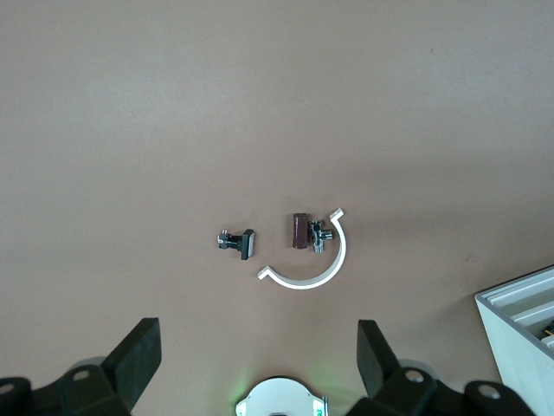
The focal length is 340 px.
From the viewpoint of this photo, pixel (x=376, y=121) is 582 mm away.
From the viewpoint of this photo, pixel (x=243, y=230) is 628 mm away.
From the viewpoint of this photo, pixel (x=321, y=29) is 547 mm away.
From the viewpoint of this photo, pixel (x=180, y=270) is 647 mm away.
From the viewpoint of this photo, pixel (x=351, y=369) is 702 mm away.
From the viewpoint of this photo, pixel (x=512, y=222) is 627 mm away.
